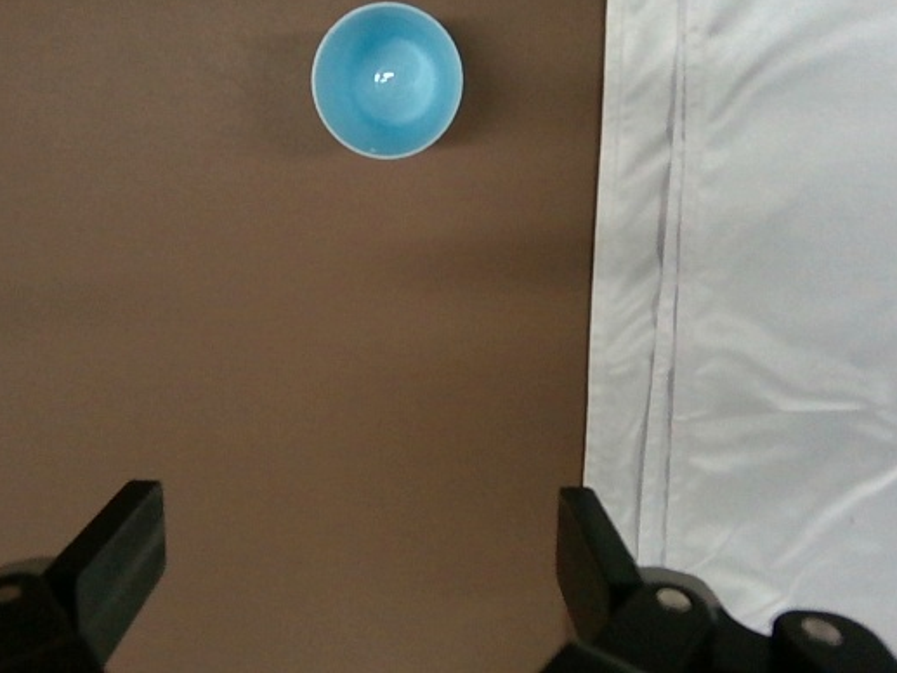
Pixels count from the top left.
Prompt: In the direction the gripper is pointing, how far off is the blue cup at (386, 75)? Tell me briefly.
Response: 26.1cm from the fingertips.

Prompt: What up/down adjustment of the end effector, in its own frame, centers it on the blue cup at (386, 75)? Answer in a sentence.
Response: It's 15.5cm up.

